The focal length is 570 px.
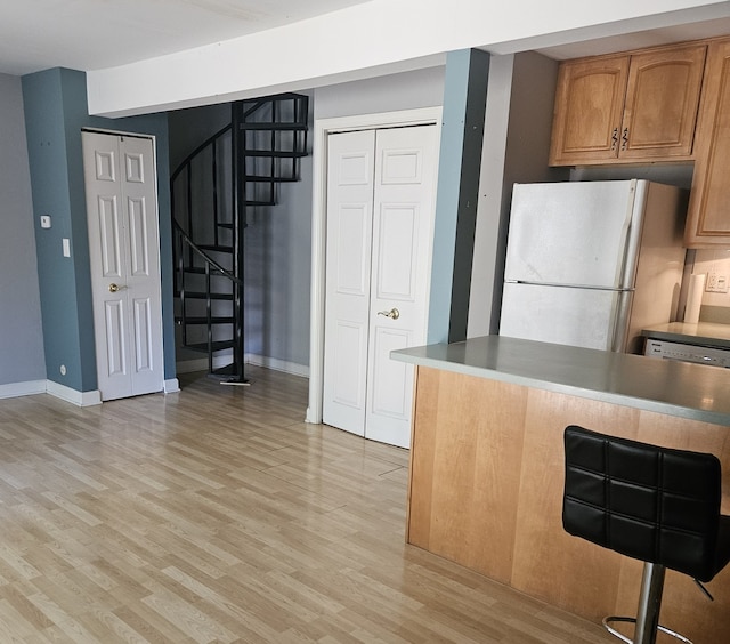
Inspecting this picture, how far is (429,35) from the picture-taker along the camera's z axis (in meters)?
2.54

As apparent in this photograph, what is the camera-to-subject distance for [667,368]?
7.79ft

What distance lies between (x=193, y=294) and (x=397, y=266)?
231cm

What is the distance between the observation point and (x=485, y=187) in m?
3.58

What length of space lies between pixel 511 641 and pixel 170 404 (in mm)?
3530

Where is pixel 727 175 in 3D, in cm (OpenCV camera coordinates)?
(199, -81, 316)

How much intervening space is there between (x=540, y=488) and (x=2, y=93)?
4907 mm

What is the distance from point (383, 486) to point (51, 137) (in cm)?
368

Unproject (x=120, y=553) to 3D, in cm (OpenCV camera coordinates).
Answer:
(-111, 105, 261)

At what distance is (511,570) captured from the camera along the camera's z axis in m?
2.43

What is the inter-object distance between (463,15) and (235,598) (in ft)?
8.49

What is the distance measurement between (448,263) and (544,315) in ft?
3.15

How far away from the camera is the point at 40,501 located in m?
3.07

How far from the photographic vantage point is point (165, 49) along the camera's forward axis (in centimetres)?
366

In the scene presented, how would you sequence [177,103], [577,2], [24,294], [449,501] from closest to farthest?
[577,2] < [449,501] < [177,103] < [24,294]

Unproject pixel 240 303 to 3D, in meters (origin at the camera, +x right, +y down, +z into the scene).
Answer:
(-1.19, -0.18, 5.46)

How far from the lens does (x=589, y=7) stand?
2117mm

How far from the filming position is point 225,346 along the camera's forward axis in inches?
216

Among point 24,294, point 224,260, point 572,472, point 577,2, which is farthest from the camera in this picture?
point 224,260

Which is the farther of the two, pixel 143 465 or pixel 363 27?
pixel 143 465

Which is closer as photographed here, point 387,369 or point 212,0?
point 212,0

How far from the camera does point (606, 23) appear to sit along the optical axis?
2.11 meters
